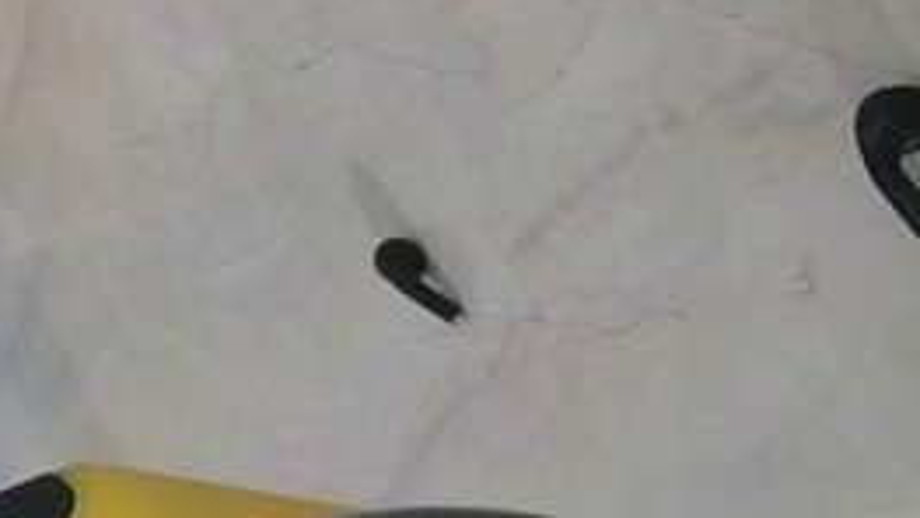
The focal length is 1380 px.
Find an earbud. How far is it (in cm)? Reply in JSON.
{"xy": [900, 117], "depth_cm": 27.3}
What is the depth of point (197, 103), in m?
0.476
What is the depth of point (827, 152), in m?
0.296
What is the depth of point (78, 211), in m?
0.565
